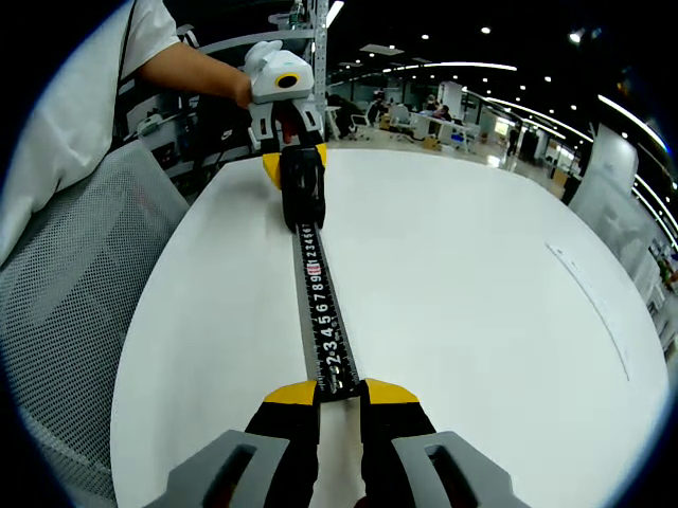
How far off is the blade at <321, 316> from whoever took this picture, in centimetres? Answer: 15.5 centimetres
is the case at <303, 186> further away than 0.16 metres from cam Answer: Yes
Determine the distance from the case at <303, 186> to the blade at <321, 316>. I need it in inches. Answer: 5.6 inches
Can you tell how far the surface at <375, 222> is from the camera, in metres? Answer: 0.276 metres
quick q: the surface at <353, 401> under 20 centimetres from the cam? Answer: Yes
